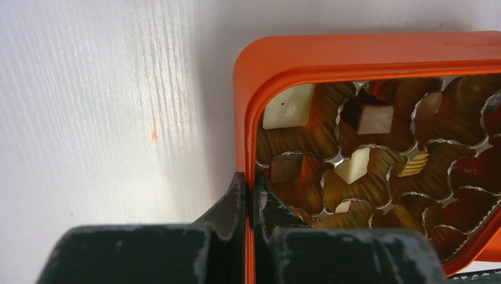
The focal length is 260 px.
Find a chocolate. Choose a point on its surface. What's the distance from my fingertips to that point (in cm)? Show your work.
Where the fingertips would meet: at (251, 174), depth ≈ 14.9 cm
Chocolate: at (367, 112), depth ≈ 13.8 cm
Ahead = object depth - fingertip depth = 13.8 - 14.9 = -1.1 cm
Right of the fingertips ≈ 6.3 cm
Down from the fingertips ≈ -3.5 cm
Straight-line distance = √(ahead² + right² + down²) = √((-1.1)² + 6.3² + (-3.5)²) = 7.3 cm
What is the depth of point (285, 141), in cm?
15.0
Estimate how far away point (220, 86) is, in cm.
16.2
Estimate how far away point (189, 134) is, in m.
0.17
